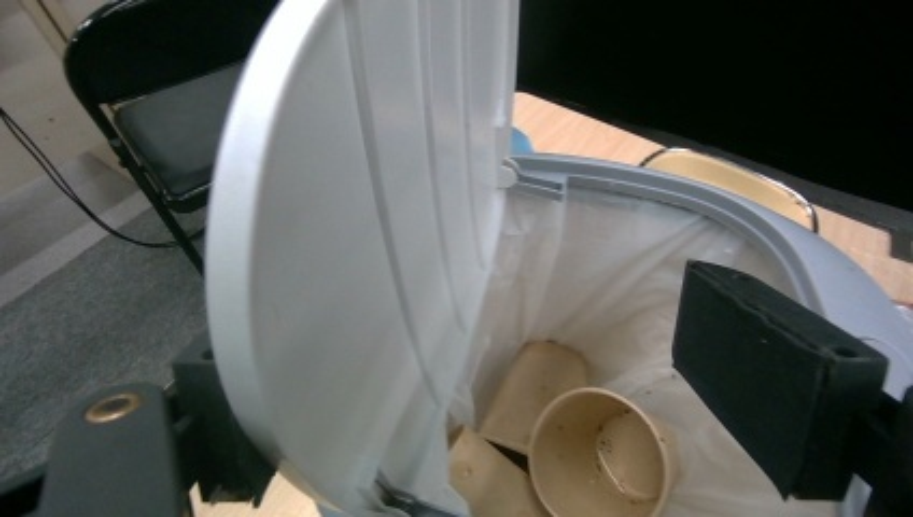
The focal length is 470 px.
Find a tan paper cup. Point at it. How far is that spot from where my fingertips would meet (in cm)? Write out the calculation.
Where the fingertips would meet: pixel (496, 289), depth ≈ 11.4 cm
Tan paper cup: pixel (545, 371), depth ≈ 33.7 cm
Forward = object depth - fingertip depth = 33.7 - 11.4 = 22.3 cm
Right of the fingertips ≈ 5.5 cm
Down from the fingertips ≈ 7.4 cm
Straight-line distance = sqrt(forward^2 + right^2 + down^2) = sqrt(22.3^2 + 5.5^2 + 7.4^2) = 24.1 cm
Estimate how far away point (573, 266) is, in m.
0.274
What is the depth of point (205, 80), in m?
1.134
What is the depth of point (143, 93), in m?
0.790
